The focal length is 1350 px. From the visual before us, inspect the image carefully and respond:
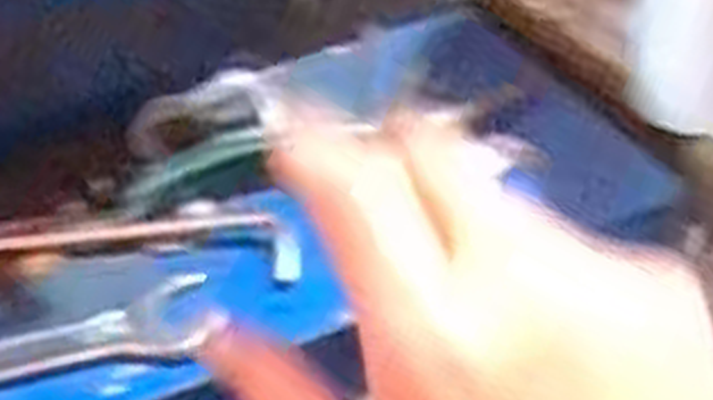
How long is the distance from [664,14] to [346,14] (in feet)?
0.518

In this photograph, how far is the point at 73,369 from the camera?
0.479 metres

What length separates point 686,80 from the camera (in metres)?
0.576

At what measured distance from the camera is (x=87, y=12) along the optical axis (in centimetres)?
49.7

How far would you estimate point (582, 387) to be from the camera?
0.908ft

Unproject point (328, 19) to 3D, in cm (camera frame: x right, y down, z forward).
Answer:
(-1.4, -8.7, 65.2)

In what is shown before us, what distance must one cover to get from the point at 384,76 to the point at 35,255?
7.14 inches

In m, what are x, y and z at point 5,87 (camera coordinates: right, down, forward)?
(-0.131, -0.042, 0.500)

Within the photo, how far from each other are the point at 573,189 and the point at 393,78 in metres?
0.110

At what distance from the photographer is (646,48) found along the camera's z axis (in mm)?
583

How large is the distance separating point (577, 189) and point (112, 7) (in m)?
0.197

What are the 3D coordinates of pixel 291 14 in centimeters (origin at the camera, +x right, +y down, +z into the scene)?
(-3.1, -8.8, 63.7)

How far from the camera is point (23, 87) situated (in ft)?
1.652

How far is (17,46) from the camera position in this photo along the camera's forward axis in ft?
1.611

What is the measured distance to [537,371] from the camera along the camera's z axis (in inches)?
10.81

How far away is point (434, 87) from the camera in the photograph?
1.999 ft

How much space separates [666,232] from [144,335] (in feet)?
0.663
